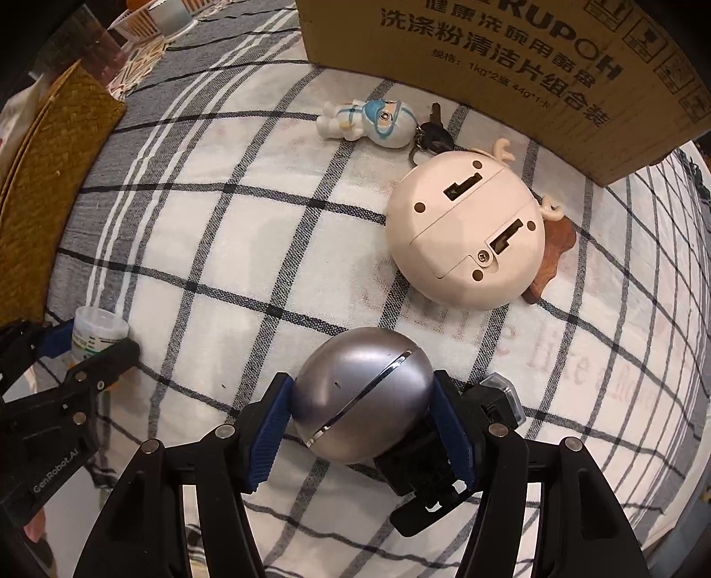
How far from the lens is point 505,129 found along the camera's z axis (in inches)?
5.10

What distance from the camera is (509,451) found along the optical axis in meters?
0.06

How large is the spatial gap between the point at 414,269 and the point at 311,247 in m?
0.05

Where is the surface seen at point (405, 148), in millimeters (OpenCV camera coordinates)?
(25, -85, 129)

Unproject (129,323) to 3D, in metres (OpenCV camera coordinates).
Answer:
(-0.144, 0.011, 0.126)

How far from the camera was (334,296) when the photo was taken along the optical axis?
0.411 ft

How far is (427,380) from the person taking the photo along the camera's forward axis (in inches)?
3.95

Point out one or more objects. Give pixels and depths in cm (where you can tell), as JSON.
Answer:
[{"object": "bottle", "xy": [95, 331]}, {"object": "cardboard box", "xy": [511, 67]}, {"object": "astronaut keychain", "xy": [369, 118], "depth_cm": 10.9}]

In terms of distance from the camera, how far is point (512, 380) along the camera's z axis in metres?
0.12

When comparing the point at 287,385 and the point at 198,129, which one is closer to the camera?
the point at 287,385

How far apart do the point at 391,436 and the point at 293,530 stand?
9.9 centimetres

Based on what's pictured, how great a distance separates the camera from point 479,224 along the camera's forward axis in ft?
0.30

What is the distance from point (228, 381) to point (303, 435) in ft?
0.17

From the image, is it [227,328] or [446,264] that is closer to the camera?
[446,264]

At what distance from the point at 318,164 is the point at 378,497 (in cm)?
17.8

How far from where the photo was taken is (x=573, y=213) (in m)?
0.13

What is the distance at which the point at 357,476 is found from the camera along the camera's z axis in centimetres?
12.0

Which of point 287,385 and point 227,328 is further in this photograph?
point 227,328
